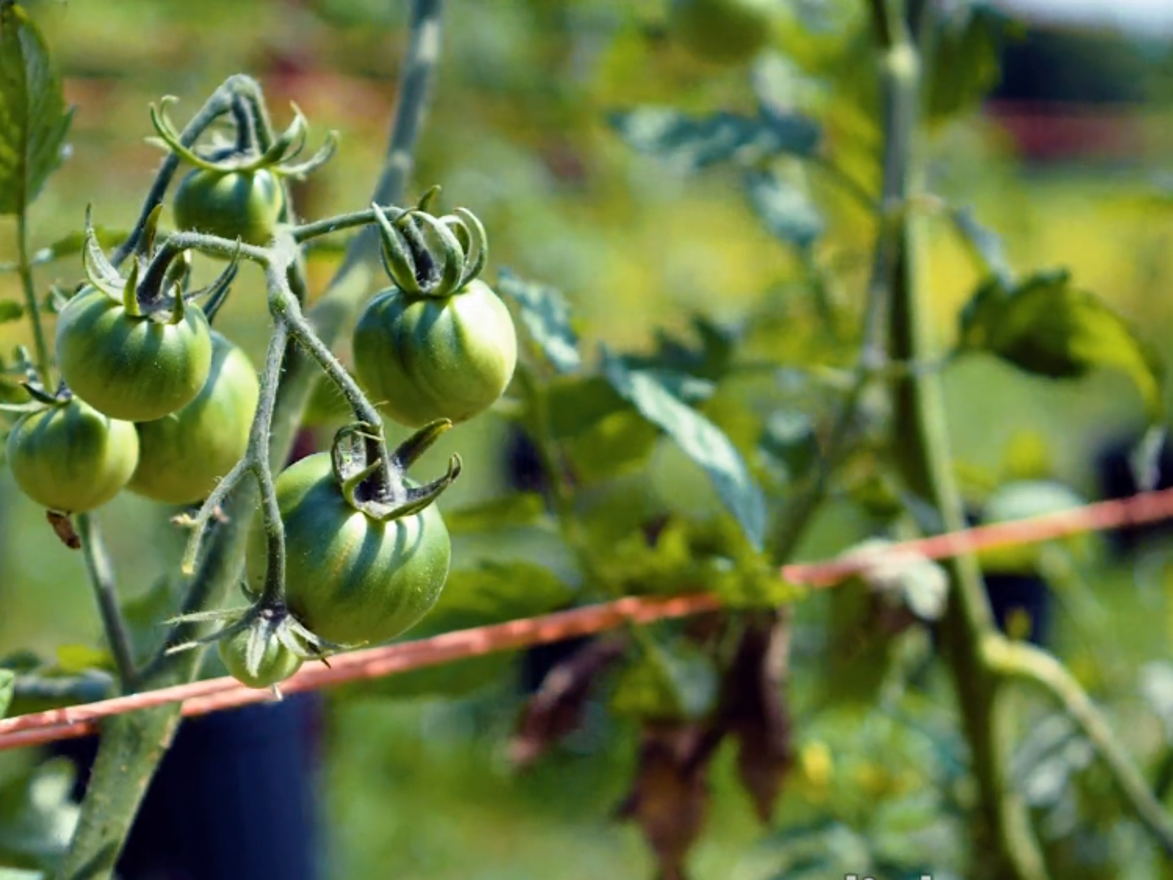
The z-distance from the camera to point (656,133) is 82.3 cm.
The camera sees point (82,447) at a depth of 59.6 cm.
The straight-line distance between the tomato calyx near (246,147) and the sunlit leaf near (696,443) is 14.8 cm.
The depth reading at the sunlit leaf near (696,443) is 67.3 cm.
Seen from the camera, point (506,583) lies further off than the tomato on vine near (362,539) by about 18.8 cm.
